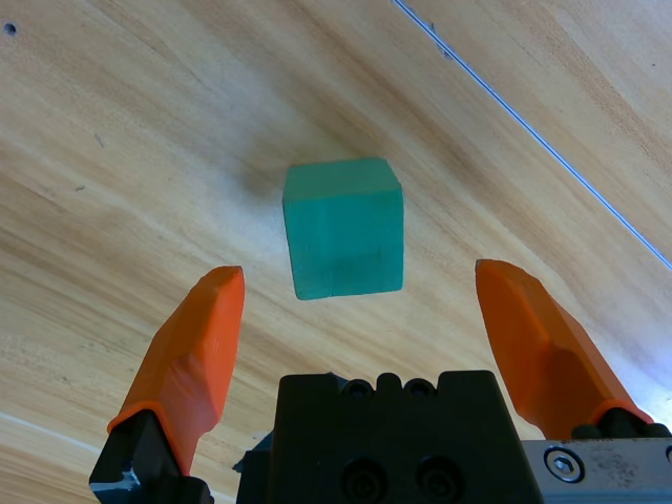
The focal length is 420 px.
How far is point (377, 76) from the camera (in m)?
0.157
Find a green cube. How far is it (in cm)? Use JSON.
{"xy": [343, 205], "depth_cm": 13.8}
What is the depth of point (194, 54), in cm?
15.0
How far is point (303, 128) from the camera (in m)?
0.165
